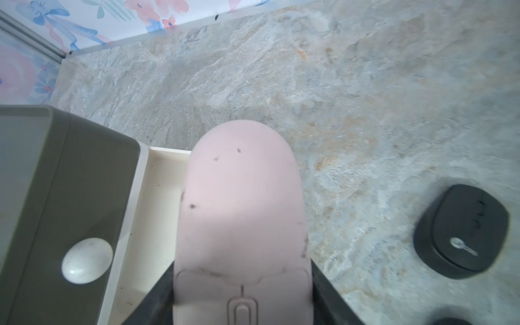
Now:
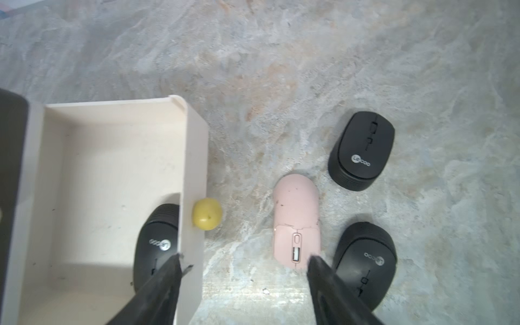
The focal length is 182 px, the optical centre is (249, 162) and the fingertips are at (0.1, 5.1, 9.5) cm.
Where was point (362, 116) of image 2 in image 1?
[464, 190]
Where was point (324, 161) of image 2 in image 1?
[407, 231]
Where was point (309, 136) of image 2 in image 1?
[390, 200]
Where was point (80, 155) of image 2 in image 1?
[160, 186]
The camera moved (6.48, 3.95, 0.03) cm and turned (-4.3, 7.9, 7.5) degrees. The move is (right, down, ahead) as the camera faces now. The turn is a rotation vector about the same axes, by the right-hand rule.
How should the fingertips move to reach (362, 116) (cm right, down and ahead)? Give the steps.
Match in image 1: (464, 190)
Lens distortion: small
With the camera's turn undone = (464, 190) rotated by (4.3, -7.9, -7.5) degrees = (412, 150)
Parallax in x = 412 - 362 = 50 px
Pixels from centre = 412 - 249 = 163 px
Depth = (focal length * move right - pixels from centre * move ahead) / parallax = (182 * 6.48 - 163 * 0.03) / 50 = (1179.36 - 4.89) / 50 = 1174.47 / 50 = 23.5 cm
Right of the camera ≈ 14.7 cm
Down from the camera ≈ -5.7 cm
From the fingertips = (right, down, depth) - fingertips = (14.7, -5.7, 23.5) - (0.1, 5.1, 9.5) = (14.6, -10.8, 14.0) cm
Between the fingers? no
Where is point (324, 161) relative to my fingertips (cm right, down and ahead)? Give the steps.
Match in image 1: (407, 231)
Lens distortion: small
With the camera's turn undone = (407, 231) rotated by (4.3, -7.9, -7.5) degrees = (371, 193)
Parallax in x = 371 - 324 = 47 px
Pixels from centre = 371 - 249 = 122 px
Depth = (focal length * move right - pixels from centre * move ahead) / parallax = (182 * 6.48 - 122 * 0.03) / 47 = (1179.36 - 3.66) / 47 = 1175.7 / 47 = 25.0 cm
Right of the camera = (x - centre x) * depth / focal length = (324 - 249) * 25.0 / 182 = 10.3 cm
Down from the camera = (y - centre y) * depth / focal length = (161 - 162) * 25.0 / 182 = -0.1 cm
From the fingertips = (right, down, depth) - fingertips = (10.3, -0.1, 25.0) - (0.1, 5.1, 9.5) = (10.2, -5.2, 15.5) cm
Between the fingers? no
